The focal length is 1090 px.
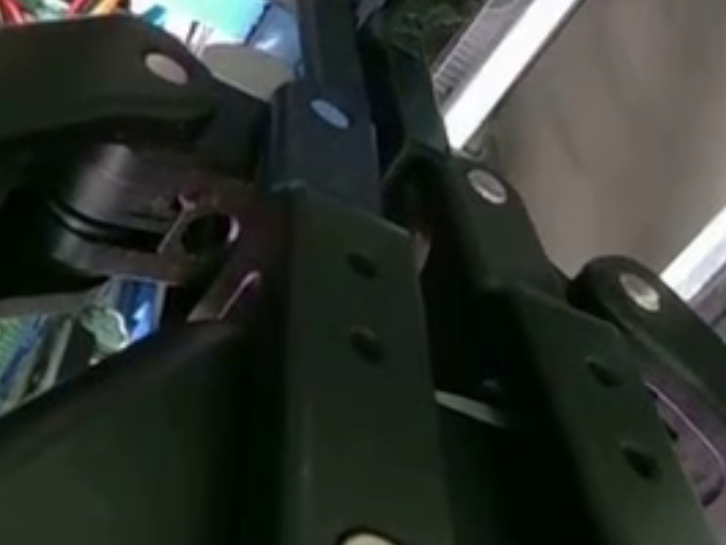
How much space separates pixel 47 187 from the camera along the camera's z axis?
0.101m

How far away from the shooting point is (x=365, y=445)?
0.076m

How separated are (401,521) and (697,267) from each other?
11.6 centimetres

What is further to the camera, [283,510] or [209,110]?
[209,110]

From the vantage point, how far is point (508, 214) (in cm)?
12.3

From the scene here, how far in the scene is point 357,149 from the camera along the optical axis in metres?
0.115

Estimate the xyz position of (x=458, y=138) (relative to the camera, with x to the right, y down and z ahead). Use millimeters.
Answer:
(15, -22, 176)

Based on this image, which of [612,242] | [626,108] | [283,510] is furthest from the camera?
[626,108]

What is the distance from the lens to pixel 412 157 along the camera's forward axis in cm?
12.7

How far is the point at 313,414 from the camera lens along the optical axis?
76mm

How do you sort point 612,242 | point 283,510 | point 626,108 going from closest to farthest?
1. point 283,510
2. point 612,242
3. point 626,108

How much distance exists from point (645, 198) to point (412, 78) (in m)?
0.109

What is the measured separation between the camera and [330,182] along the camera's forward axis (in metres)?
0.107

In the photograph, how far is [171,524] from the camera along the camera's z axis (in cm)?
7.2

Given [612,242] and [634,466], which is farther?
[612,242]

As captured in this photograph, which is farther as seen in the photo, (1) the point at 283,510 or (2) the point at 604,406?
(2) the point at 604,406

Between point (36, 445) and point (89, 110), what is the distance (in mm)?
35

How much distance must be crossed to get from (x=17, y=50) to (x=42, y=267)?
2.2 centimetres

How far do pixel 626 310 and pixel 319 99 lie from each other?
3.9 centimetres

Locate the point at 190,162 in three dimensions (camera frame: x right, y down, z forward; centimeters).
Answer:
(-1.7, -1.1, 10.7)

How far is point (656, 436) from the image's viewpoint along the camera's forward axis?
0.306ft

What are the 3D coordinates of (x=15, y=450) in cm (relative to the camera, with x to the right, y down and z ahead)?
(-2.3, 1.1, 7.1)
